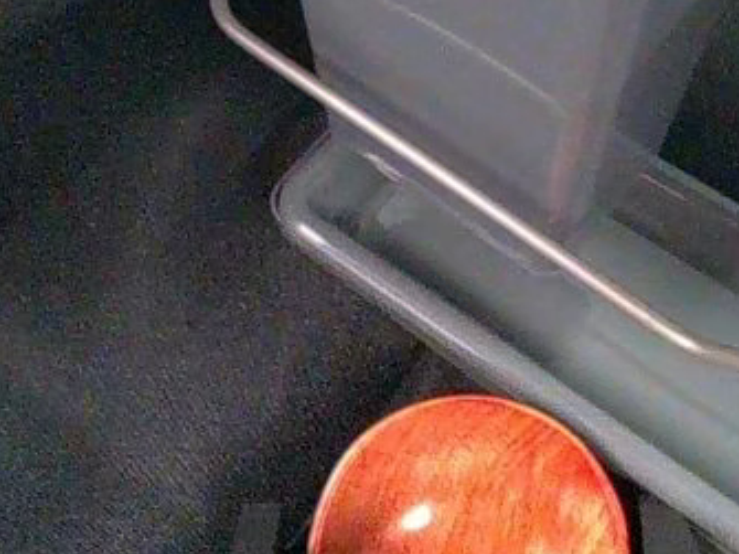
> Pick the nearer of the point at (636,23) and the point at (49,257).
the point at (636,23)
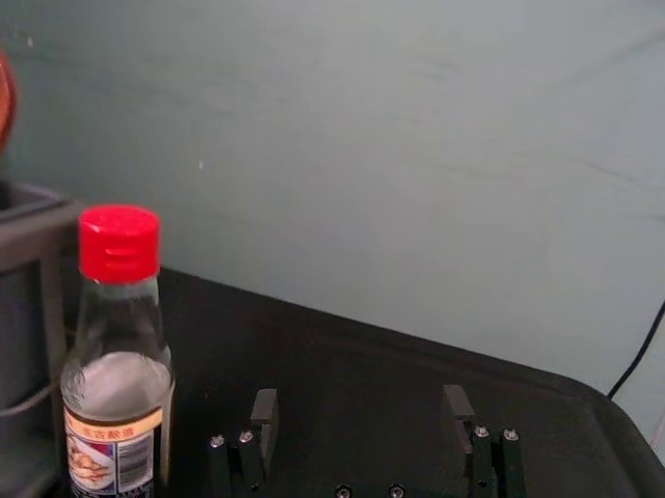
> Pick the nearer of the point at (56,203) and the point at (84,29).
the point at (56,203)
